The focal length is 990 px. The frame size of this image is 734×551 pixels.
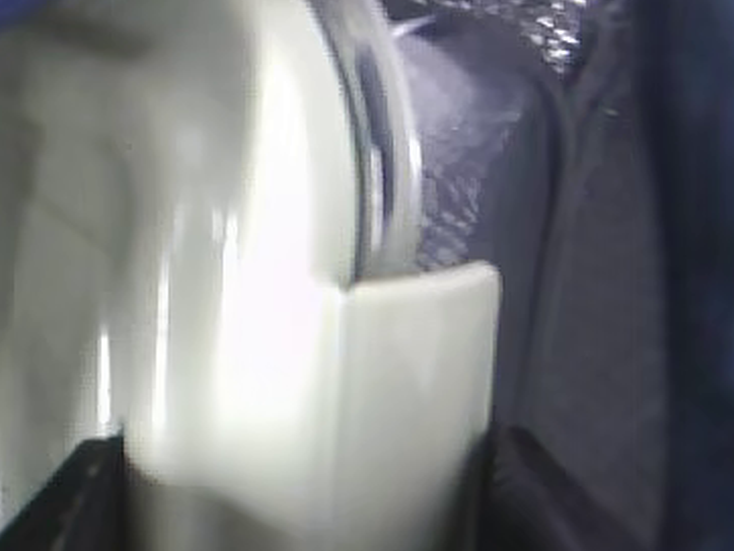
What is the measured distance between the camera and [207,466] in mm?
97

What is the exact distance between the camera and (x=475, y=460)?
0.353ft

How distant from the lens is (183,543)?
0.329 ft

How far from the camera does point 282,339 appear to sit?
0.090 meters

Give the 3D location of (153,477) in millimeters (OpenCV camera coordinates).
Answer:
(-22, 21, 102)

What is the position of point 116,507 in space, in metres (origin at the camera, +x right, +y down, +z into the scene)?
(-0.026, 0.024, 0.101)

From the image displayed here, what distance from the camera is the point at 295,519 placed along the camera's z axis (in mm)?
95

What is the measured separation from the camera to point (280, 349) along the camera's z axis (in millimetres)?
91

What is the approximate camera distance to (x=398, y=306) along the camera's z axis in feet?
0.300

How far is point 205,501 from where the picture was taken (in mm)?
98

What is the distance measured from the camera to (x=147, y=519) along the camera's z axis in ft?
0.339
